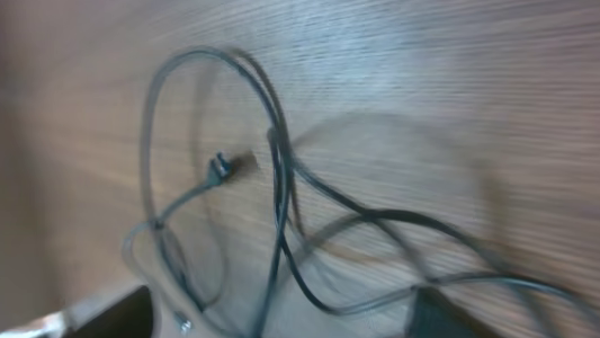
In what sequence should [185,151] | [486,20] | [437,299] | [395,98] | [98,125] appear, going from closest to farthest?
[437,299]
[486,20]
[395,98]
[185,151]
[98,125]

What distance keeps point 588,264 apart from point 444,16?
0.093m

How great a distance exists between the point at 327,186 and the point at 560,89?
0.338 feet

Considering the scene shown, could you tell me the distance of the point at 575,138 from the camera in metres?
0.111

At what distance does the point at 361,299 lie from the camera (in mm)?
187

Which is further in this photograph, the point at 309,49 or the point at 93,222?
the point at 93,222

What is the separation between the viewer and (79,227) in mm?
569

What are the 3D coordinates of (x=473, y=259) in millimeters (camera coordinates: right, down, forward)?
(67, 35, 142)

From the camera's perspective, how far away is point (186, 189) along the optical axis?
288 mm

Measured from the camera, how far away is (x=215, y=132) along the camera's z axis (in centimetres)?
24.1

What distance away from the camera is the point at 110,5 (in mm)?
303

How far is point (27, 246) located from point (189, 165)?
2.524 feet

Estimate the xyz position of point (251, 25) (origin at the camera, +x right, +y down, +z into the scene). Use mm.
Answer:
(-26, -77, 194)

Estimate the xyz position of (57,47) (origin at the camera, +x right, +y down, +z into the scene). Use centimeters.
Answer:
(-29.3, -14.6, 42.9)

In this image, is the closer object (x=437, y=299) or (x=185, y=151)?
(x=437, y=299)

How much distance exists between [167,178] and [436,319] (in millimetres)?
269

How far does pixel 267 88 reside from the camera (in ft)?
0.647

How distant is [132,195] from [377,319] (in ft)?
0.956

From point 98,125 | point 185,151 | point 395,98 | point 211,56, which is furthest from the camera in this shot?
point 98,125

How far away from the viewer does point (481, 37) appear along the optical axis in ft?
0.400

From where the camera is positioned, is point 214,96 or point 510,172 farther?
point 214,96

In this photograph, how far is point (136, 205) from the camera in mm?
372

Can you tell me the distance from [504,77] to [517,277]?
2.79 inches
